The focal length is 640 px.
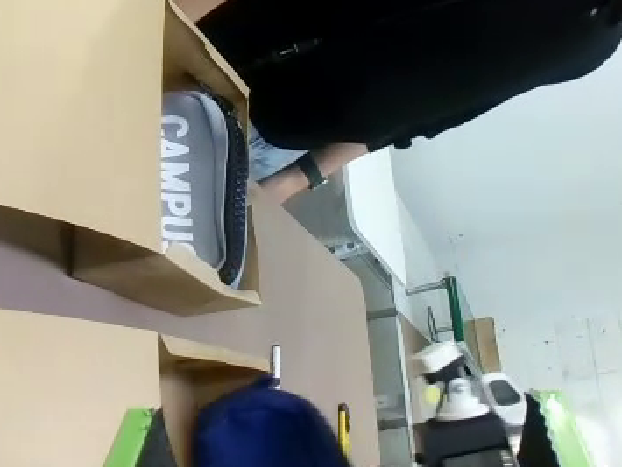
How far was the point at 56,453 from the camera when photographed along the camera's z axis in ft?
1.053

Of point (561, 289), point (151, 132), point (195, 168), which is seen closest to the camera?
point (151, 132)

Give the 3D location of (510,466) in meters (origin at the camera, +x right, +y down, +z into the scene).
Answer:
(0.147, 0.173, 0.434)

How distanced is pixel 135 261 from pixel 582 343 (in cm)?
351.3

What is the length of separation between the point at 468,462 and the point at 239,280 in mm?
278

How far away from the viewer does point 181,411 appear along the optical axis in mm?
566

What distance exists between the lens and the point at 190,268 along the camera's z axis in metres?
0.478

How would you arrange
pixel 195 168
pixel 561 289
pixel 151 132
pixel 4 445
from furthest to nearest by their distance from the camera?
1. pixel 561 289
2. pixel 195 168
3. pixel 151 132
4. pixel 4 445

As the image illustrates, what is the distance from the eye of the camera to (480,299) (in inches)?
151.14

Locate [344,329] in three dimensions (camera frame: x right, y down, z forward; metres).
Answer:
(0.059, 0.173, 1.131)

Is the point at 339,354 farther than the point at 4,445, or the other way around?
the point at 339,354

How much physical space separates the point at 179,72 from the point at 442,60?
340mm

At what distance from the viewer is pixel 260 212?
2.817 feet

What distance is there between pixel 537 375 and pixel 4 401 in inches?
140.23

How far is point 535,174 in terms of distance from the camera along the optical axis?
11.645 ft

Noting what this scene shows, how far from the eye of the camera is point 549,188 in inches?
143.16

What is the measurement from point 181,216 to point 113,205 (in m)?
0.165

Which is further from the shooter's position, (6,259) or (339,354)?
(339,354)

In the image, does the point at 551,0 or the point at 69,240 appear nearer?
the point at 69,240

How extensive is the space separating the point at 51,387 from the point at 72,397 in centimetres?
1.6

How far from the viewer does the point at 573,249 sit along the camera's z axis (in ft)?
12.320

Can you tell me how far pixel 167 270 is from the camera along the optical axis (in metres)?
0.474

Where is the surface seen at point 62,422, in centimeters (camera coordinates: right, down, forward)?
(-14.2, 10.6, 33.1)
